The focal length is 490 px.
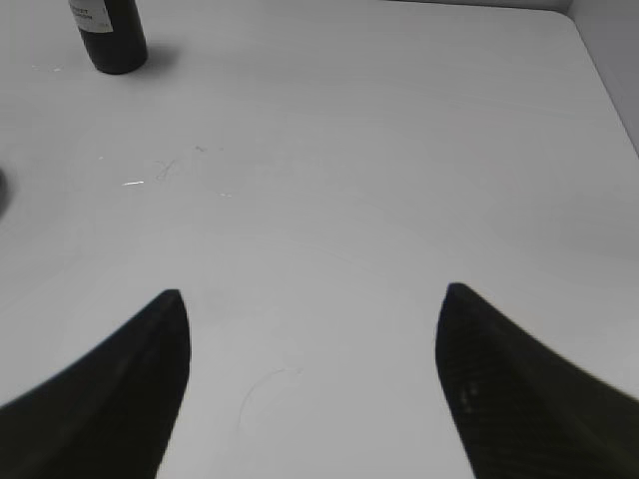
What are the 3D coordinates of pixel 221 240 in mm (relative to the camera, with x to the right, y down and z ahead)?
(-78, 15, 382)

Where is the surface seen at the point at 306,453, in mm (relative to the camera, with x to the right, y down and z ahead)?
(-9, 137, 291)

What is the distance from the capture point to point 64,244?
0.374 m

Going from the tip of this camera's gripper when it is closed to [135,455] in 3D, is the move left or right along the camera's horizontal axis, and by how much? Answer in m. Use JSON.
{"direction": "left", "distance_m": 0.031}

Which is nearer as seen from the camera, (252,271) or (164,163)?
(252,271)

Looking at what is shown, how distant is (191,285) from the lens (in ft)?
1.170

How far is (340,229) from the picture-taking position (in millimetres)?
393

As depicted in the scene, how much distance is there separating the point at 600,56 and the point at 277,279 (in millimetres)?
436

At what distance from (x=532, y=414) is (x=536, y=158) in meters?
0.417

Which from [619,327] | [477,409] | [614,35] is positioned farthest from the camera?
[614,35]

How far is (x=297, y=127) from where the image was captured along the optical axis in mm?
465

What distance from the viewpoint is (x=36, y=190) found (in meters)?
0.407

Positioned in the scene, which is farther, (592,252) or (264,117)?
(264,117)

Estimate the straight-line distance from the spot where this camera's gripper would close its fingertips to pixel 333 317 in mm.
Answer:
229

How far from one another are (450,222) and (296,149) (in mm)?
152

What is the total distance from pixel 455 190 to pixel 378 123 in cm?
10.4

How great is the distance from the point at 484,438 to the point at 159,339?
0.218ft

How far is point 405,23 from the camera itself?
0.581 metres

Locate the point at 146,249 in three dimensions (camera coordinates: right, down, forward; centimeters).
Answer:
(-13.4, 2.2, 37.4)

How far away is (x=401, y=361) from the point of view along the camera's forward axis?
1.074 feet

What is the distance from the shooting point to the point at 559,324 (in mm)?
348

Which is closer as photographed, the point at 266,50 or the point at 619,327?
the point at 619,327

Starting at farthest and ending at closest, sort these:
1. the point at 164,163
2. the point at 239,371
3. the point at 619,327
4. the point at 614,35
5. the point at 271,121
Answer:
the point at 614,35 → the point at 271,121 → the point at 164,163 → the point at 619,327 → the point at 239,371

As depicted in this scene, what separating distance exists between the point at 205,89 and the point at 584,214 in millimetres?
368

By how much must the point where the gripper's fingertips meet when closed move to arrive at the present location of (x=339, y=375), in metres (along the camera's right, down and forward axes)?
(0.013, 0.075, 0.199)

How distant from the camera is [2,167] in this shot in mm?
421

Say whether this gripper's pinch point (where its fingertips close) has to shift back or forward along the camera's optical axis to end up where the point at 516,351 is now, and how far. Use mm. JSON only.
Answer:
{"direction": "back", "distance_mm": 33}
